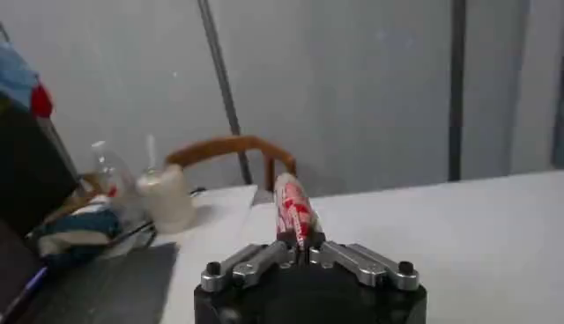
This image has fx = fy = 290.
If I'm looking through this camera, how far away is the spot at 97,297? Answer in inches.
Roughly 20 inches
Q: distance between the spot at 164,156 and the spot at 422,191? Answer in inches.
Roughly 65 inches
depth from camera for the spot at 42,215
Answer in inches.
Roughly 26 inches
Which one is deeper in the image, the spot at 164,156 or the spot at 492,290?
The spot at 164,156
